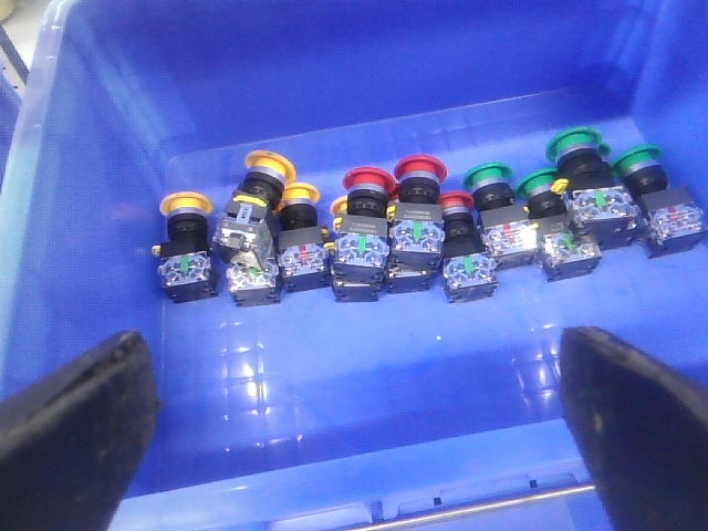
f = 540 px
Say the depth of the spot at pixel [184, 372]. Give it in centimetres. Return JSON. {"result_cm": 37.7}
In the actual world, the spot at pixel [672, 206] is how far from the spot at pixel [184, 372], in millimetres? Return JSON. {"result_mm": 354}
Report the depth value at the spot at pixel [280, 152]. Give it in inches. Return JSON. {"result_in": 18.4}
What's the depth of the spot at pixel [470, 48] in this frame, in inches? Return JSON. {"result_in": 16.6}
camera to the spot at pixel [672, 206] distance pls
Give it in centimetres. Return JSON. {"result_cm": 37.8}
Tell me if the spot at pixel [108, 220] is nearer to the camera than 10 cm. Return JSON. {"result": false}
